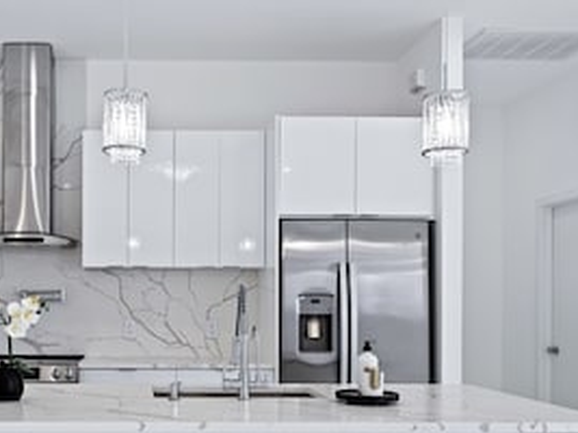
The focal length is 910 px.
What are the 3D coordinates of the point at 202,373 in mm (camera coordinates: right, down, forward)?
(-478, 874, 5031)

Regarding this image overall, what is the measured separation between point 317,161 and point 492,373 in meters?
2.91

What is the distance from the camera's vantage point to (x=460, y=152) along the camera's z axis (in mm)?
3265

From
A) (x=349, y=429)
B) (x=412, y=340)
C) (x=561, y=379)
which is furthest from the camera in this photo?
(x=561, y=379)

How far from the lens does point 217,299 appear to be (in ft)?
18.9

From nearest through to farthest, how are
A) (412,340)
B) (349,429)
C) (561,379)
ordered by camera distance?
(349,429) < (412,340) < (561,379)

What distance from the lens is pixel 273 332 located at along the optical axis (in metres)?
5.19

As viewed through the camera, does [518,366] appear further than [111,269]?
Yes

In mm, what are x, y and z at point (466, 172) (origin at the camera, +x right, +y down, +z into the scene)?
(1326, -322, 7361)

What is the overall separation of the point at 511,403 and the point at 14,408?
5.31 ft

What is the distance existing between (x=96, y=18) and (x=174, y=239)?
1.32 m

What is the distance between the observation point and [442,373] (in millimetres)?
5141

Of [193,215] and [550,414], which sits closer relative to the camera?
[550,414]

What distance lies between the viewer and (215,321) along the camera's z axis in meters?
5.76

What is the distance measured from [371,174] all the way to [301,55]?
1.02m

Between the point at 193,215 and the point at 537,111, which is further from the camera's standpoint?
the point at 537,111

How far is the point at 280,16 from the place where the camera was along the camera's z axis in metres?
5.09

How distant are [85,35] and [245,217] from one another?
1.42 meters

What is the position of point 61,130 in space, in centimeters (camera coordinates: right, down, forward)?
(-144, -55, 573)

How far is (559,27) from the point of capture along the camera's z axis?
18.1ft

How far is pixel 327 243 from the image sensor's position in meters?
5.20

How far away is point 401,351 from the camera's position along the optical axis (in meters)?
5.14

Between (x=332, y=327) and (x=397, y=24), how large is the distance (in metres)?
1.72
